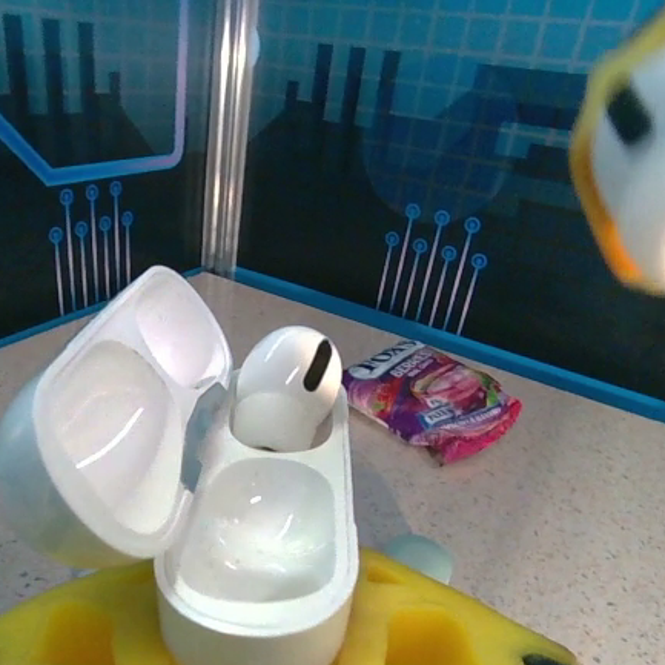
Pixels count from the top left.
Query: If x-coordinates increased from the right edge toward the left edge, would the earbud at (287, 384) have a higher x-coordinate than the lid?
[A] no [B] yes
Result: A
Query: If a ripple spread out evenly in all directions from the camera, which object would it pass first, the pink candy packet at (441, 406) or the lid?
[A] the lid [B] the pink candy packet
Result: A
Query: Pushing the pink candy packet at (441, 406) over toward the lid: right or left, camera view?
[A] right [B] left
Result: B
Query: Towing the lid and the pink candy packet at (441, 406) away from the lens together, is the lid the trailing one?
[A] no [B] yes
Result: B
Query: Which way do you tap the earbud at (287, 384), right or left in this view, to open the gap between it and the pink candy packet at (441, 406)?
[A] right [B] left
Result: B
